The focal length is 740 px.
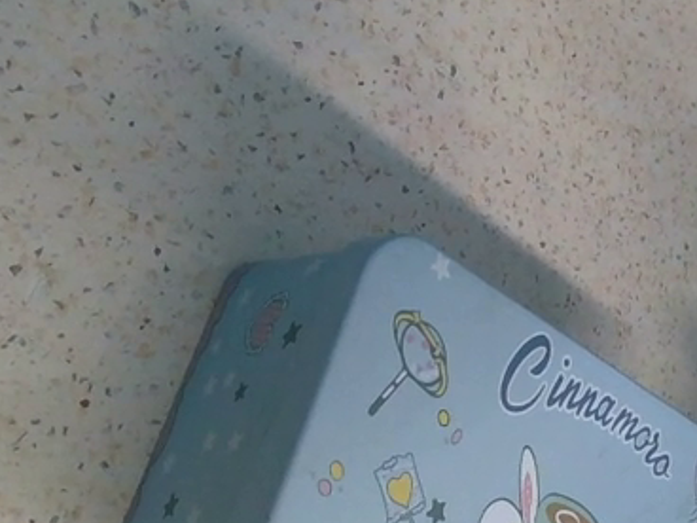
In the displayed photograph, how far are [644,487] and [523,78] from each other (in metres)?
0.170

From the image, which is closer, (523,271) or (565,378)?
(565,378)

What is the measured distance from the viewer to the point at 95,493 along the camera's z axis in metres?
0.197

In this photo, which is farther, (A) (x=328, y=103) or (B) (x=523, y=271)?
(B) (x=523, y=271)

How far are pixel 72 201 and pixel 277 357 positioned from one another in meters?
0.073

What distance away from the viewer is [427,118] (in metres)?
0.272

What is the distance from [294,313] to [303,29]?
0.363ft

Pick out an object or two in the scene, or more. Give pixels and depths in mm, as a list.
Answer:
- pastel tin (428,499): 164 mm

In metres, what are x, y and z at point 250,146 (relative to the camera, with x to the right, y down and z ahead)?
(-0.029, -0.034, 0.231)

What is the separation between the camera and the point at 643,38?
13.90 inches

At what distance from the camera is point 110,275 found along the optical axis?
0.672 ft

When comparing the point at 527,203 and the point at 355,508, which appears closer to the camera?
the point at 355,508

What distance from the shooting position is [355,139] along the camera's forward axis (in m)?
0.253

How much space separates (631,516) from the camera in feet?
0.679

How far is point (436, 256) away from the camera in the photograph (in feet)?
0.556

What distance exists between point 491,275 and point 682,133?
0.158 m

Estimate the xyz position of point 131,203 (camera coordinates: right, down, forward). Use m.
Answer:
(-0.059, -0.015, 0.209)

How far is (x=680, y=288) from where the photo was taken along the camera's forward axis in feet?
1.184
